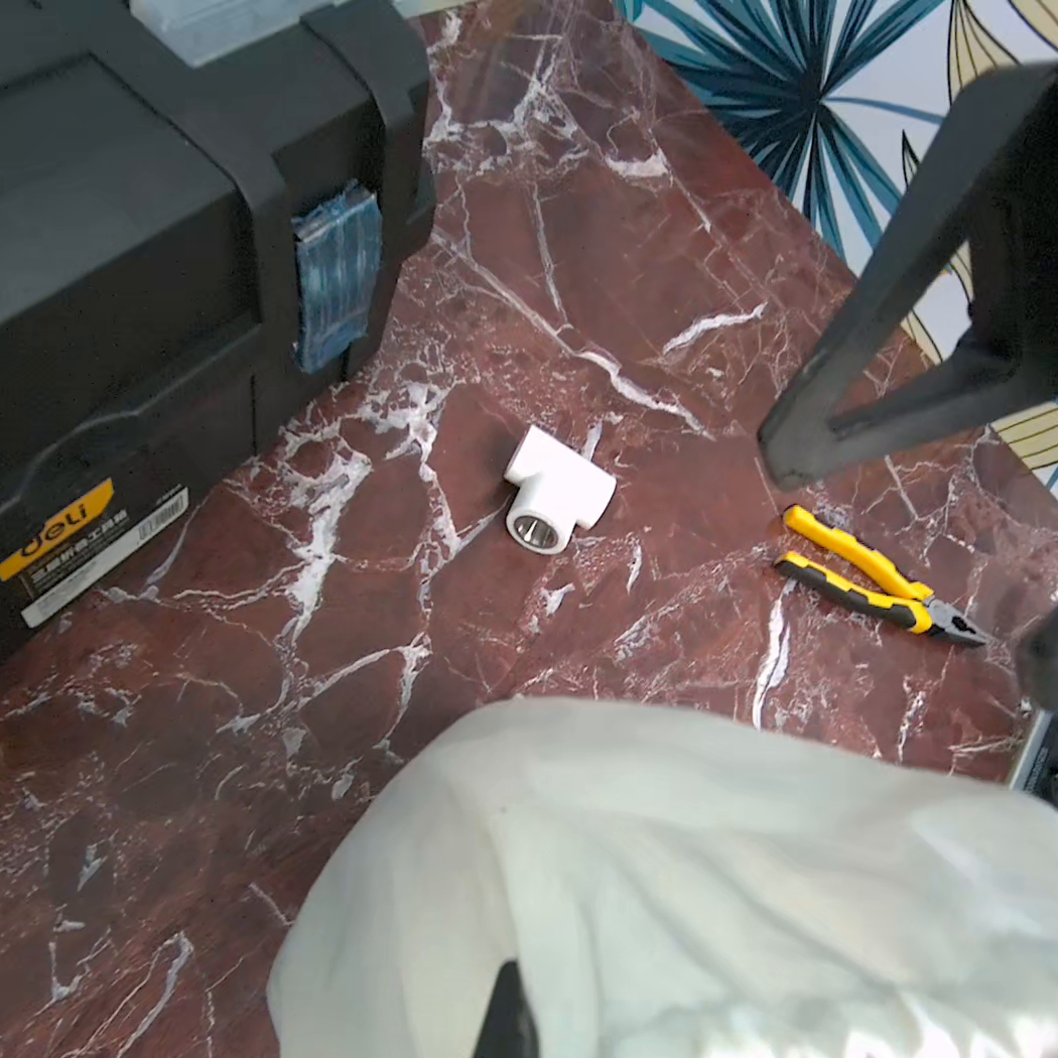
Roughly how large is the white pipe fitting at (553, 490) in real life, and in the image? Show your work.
True span ≈ 6.0 cm
Endpoints: (520, 544), (576, 454)
Span in pixels = √((576 - 520)² + (544 - 454)²) = 106 px
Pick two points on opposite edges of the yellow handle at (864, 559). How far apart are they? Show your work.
True span ≈ 12.1 cm
Endpoints: (787, 510), (926, 599)
Span in pixels = √((926 - 787)² + (599 - 510)²) = 165 px
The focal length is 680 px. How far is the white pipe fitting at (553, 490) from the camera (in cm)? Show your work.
Distance from the camera = focal length × true span / span in pixels = 680 × 6.0 / 106 = 38.5 cm
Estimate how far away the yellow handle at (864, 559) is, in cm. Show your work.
Distance from the camera = focal length × true span / span in pixels = 680 × 12.1 / 165 = 49.9 cm
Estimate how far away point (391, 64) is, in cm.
26.3
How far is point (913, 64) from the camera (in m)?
0.569
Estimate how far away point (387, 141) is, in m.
0.269
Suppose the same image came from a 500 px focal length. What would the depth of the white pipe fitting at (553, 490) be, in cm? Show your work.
Distance from the camera = focal length × true span / span in pixels = 500 × 6.0 / 106 = 28.3 cm
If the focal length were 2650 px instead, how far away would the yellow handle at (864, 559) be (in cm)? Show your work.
Distance from the camera = focal length × true span / span in pixels = 2650 × 12.1 / 165 = 194.3 cm
